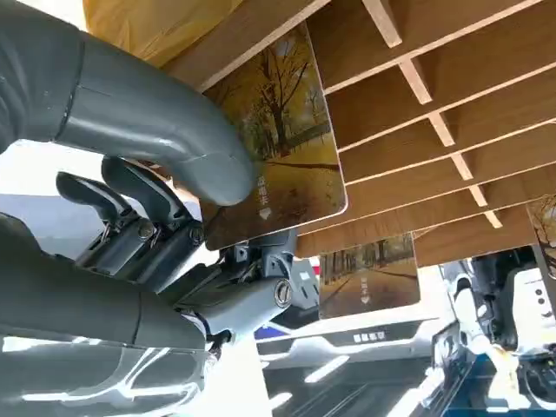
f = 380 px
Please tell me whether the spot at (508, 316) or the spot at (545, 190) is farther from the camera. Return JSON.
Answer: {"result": "spot at (508, 316)"}
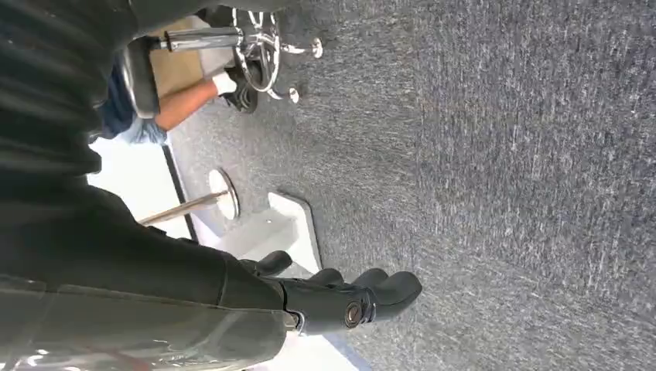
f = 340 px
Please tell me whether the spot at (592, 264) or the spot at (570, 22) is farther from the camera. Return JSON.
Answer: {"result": "spot at (592, 264)"}
